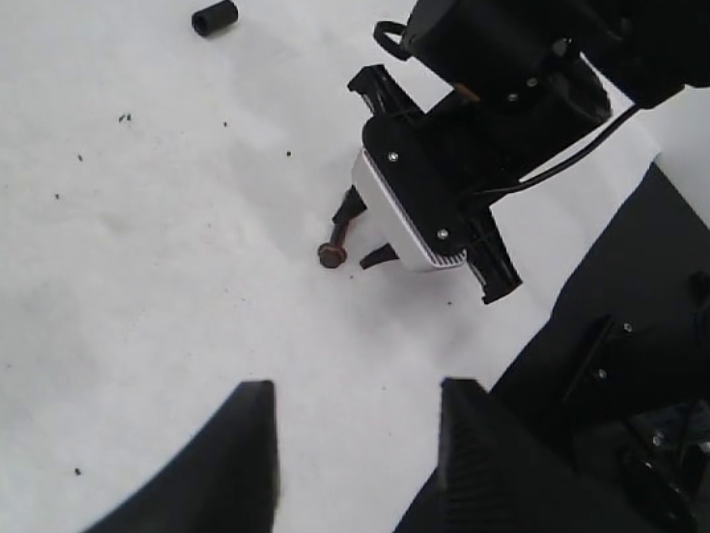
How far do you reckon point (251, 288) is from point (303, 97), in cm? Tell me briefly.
~17.9 centimeters
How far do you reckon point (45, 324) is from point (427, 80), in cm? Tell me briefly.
~41.0 centimeters
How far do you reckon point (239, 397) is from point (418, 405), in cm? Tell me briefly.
~35.3 centimeters
